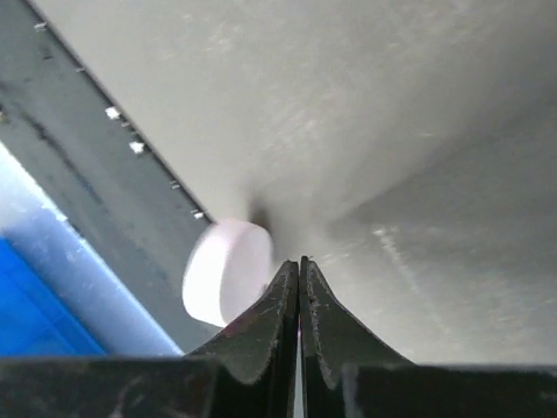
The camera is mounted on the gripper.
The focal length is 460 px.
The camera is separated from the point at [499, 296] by 13 centimeters.
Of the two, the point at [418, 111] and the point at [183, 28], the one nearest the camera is the point at [418, 111].
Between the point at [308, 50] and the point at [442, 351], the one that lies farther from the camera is the point at [442, 351].
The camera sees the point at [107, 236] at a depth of 26 centimeters.
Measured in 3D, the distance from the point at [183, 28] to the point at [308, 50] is 5 centimeters.
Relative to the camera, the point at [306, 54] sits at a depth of 12 centimeters.
